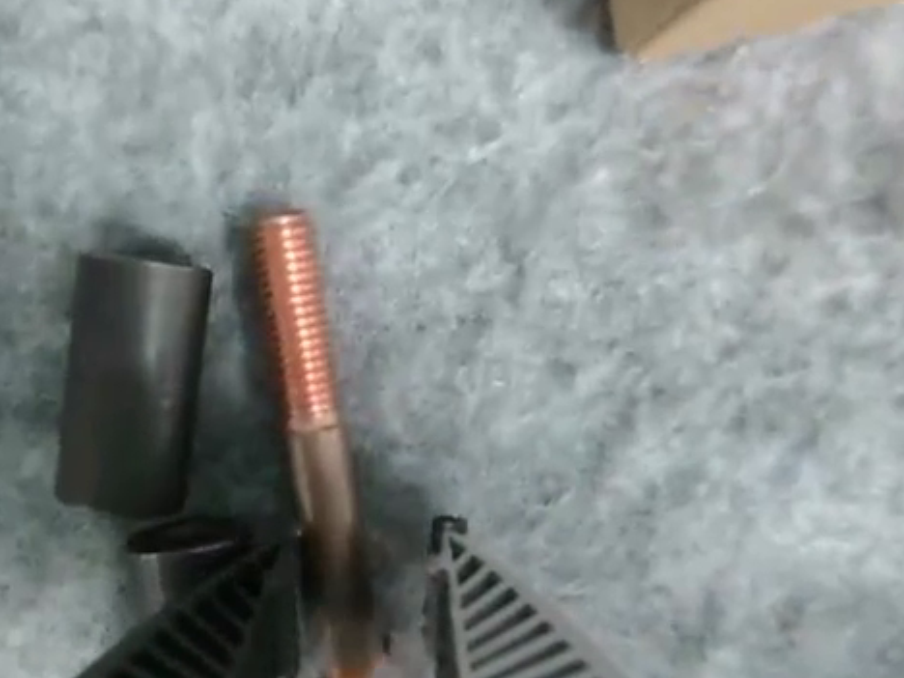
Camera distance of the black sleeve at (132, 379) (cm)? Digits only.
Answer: 11.4
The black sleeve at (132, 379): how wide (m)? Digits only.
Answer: 0.017
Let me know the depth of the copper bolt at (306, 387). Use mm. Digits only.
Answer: 119
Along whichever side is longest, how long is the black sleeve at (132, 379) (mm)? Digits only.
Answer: 34
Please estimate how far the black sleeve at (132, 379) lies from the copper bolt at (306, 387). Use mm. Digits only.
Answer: 23
